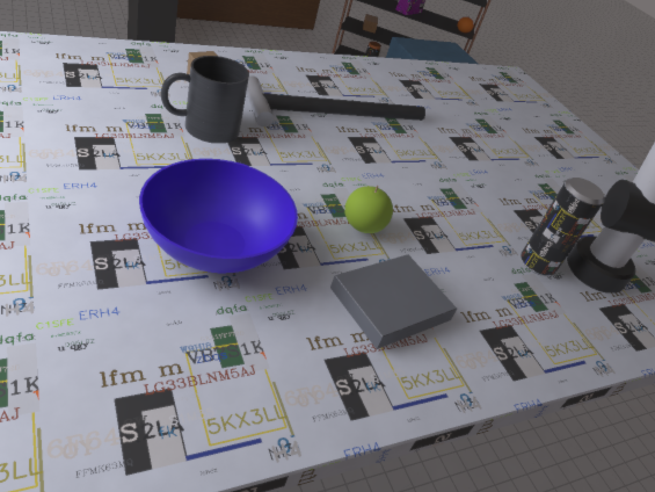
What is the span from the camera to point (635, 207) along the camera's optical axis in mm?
725

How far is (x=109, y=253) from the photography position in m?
0.639

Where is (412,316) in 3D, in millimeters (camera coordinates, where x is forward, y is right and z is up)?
(647, 93, -77)

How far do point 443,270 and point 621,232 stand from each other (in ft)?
0.789

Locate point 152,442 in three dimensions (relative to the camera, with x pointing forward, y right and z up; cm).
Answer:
(49.6, -14.6, -16.4)

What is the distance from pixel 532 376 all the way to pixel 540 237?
0.656 ft

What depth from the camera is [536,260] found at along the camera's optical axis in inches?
30.77

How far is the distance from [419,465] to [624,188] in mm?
841

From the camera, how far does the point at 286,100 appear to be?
3.077 ft

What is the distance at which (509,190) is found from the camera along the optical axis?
94.3 centimetres

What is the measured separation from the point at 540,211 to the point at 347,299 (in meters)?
0.425

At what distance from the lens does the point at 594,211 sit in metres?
0.720

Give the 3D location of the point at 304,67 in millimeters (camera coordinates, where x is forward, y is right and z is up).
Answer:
(1093, -43, 332)

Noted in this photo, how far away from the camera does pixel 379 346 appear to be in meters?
0.627

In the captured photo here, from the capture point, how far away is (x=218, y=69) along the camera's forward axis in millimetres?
844

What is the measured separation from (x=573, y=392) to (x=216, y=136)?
22.25 inches

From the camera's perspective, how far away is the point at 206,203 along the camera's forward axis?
2.353 feet

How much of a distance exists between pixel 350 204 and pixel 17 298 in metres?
0.383
